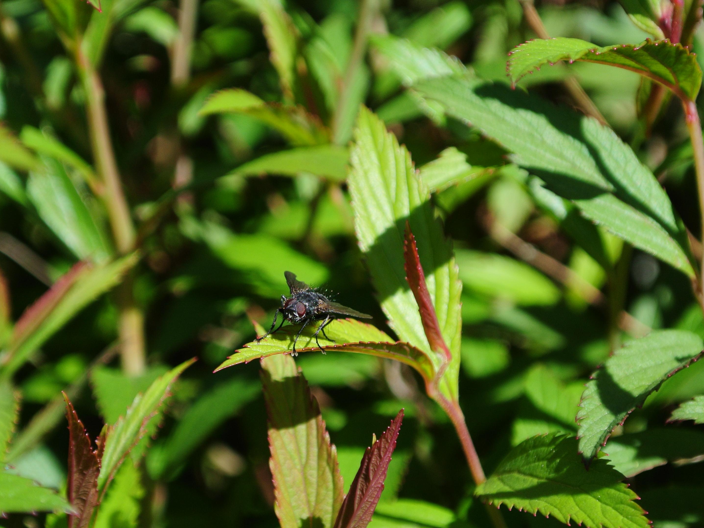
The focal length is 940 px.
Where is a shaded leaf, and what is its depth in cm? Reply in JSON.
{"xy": [572, 161], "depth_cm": 8.3}
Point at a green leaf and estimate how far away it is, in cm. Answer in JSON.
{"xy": [385, 241], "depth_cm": 7.9}
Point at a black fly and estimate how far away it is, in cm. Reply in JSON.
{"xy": [308, 310], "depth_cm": 8.4}
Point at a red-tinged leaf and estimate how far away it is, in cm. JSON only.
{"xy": [300, 468], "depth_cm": 7.5}
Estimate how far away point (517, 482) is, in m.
0.076
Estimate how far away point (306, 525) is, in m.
0.075
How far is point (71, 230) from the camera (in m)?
0.112
